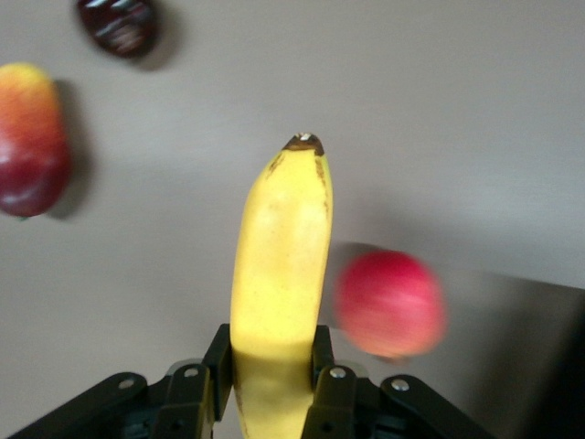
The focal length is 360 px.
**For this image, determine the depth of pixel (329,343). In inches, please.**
About 5.6 in from the camera.

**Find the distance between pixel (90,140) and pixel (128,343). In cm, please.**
Roughly 19.0 cm in a straight line.

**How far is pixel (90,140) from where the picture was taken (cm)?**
Around 31.4 cm.

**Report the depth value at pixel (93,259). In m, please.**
I'd estimate 0.326 m.

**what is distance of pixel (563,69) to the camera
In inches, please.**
10.9 in or so.

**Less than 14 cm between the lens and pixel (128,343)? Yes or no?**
No

